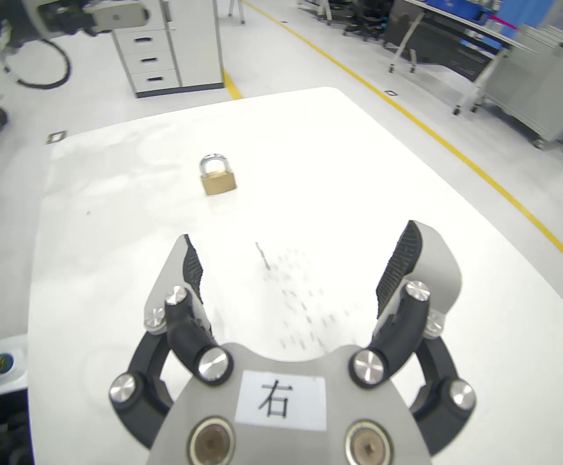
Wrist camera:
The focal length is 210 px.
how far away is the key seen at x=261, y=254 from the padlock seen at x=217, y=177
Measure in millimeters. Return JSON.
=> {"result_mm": 121}
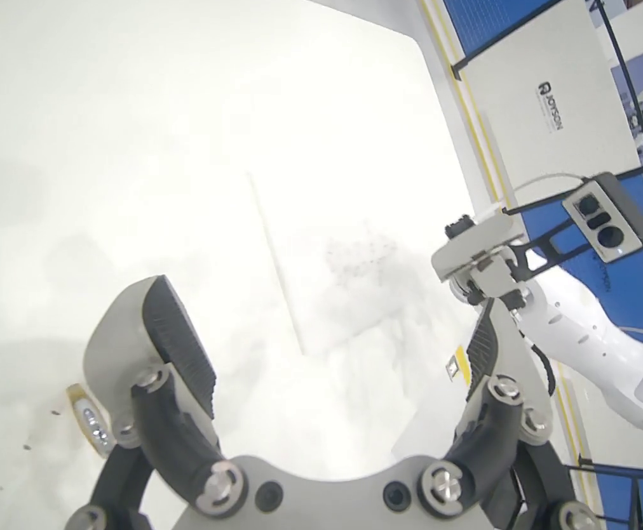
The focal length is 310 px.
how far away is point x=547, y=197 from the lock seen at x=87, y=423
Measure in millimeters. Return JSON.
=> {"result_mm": 3315}
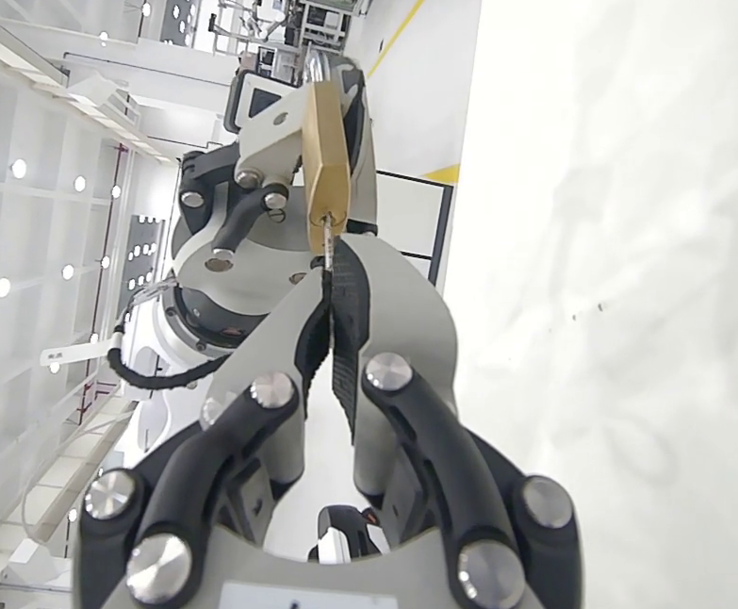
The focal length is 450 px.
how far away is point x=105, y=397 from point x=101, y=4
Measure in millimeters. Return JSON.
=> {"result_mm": 5630}
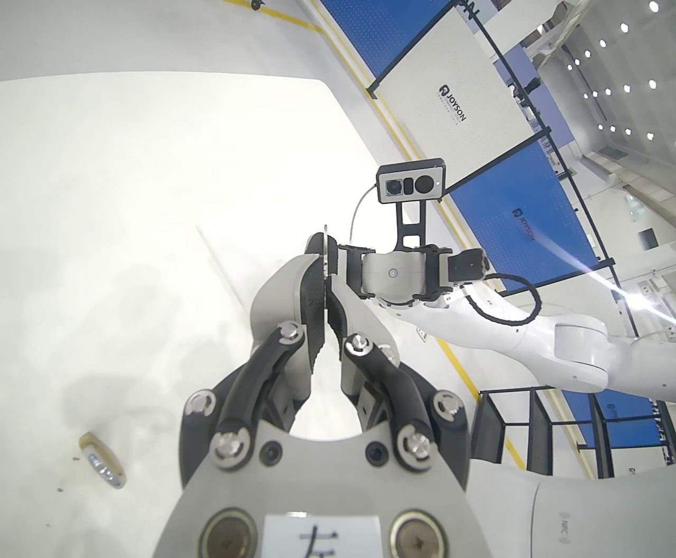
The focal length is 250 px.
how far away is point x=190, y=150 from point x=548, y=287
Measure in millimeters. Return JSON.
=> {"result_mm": 3749}
